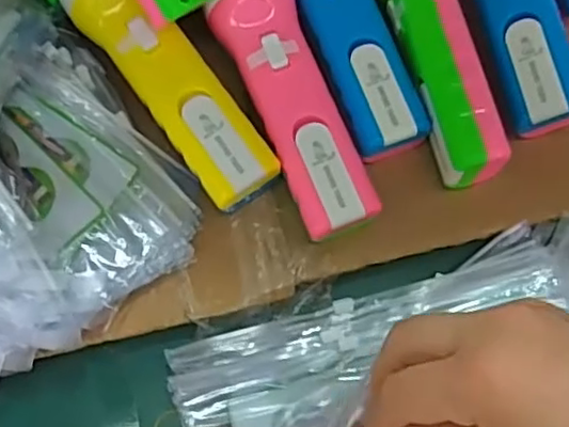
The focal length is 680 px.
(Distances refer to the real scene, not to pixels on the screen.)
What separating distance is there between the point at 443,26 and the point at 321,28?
0.226ft

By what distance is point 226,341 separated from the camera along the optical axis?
1.251ft

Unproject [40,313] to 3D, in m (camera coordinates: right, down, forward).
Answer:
(-0.124, 0.050, 0.339)

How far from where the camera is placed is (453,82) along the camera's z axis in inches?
14.78

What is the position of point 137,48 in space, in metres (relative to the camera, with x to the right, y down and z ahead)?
(-0.082, -0.091, 0.379)

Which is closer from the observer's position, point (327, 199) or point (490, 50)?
point (327, 199)

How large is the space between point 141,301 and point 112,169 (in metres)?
0.076

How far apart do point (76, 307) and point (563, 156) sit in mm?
288

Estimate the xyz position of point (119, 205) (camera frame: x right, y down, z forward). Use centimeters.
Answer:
(-9.0, -0.4, 36.8)

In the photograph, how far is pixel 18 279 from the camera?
33.3 centimetres

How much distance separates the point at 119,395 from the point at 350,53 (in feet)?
0.785

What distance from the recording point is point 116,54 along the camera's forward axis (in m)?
0.382

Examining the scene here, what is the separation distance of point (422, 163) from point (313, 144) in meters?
0.071

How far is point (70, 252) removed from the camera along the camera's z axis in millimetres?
355

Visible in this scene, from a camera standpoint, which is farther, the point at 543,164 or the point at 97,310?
the point at 543,164

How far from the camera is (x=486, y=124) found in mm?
366

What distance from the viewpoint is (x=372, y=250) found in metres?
0.390

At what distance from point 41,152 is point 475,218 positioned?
24.8cm

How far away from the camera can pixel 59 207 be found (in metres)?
0.360

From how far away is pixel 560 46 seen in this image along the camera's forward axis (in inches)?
14.97
